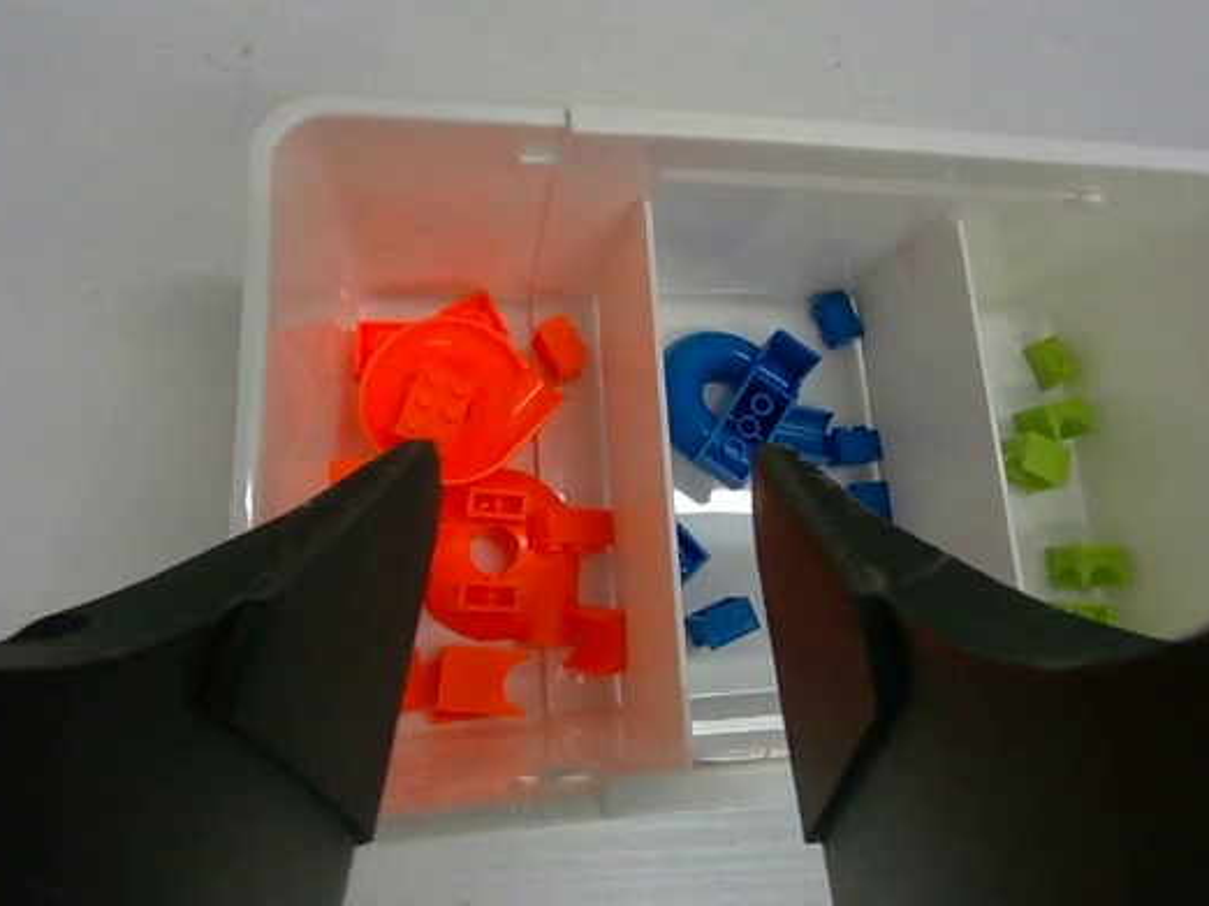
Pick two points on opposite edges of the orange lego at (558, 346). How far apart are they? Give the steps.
True span ~ 1.9 cm
Endpoints: (545, 320), (574, 378)
Span in the image = sqrt((574 - 545)**2 + (378 - 320)**2) = 65 px
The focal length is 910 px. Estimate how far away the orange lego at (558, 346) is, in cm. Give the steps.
Depth = focal length * true span / span in the image = 910 * 1.9 / 65 = 26.6 cm
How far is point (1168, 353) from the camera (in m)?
0.272
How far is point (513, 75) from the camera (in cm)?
30.5
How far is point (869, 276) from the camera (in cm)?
28.4
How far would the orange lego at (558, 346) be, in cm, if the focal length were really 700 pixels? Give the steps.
Depth = focal length * true span / span in the image = 700 * 1.9 / 65 = 20.5 cm
